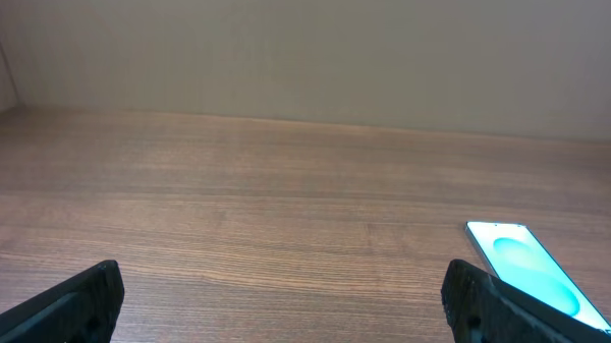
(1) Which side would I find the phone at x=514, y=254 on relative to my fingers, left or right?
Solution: right
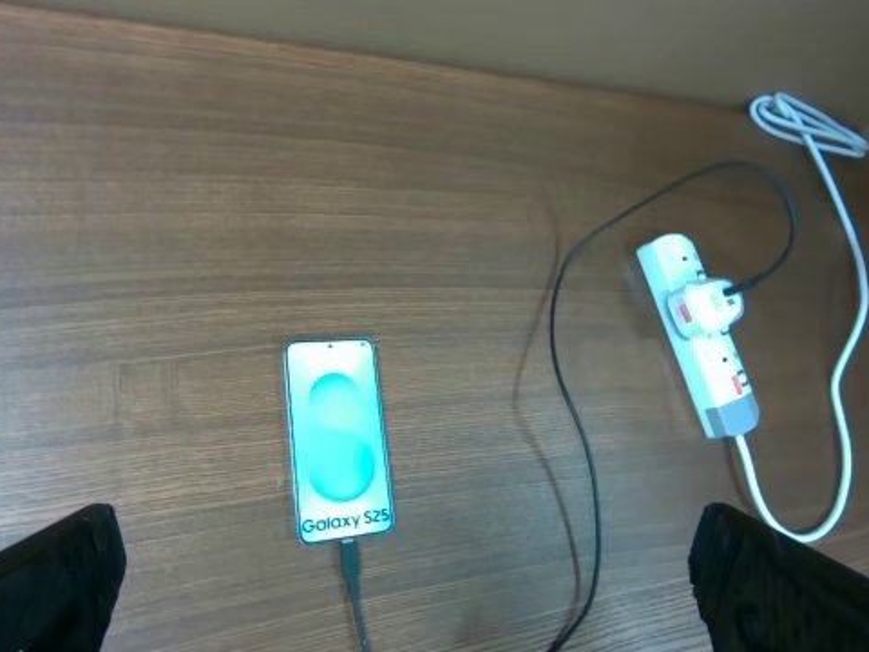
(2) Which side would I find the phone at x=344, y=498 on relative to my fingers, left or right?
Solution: left
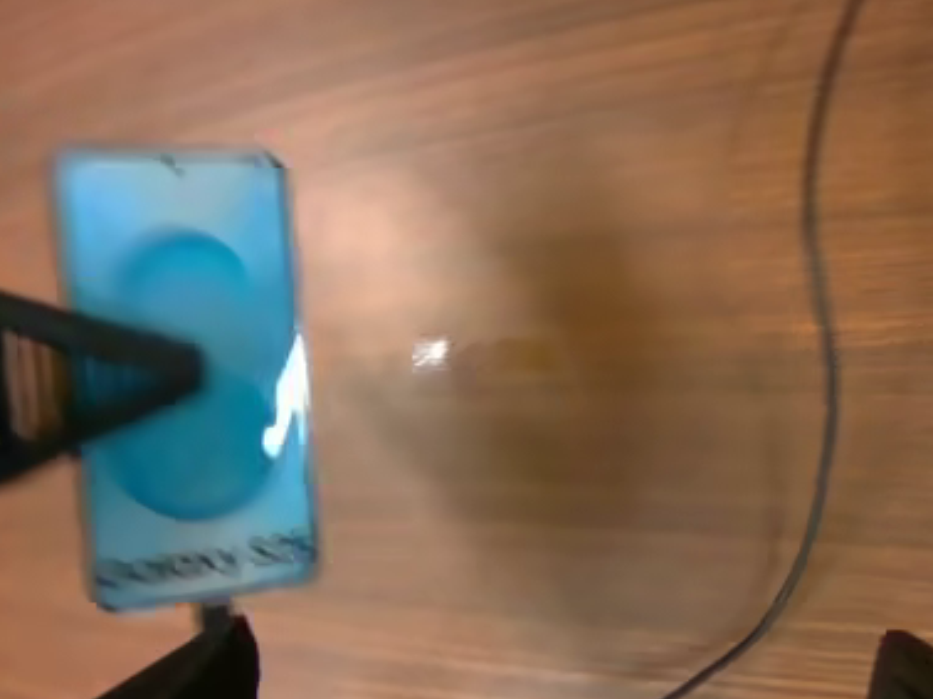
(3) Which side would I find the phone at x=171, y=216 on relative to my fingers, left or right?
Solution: left
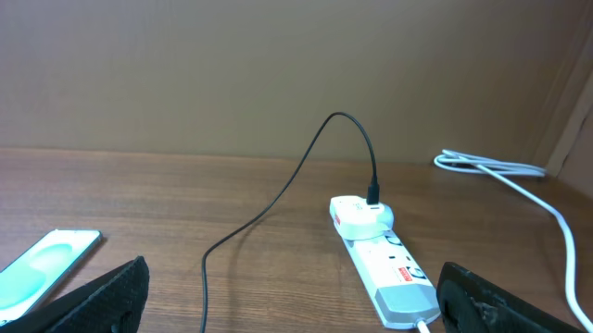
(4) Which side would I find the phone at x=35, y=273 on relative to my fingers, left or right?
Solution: left
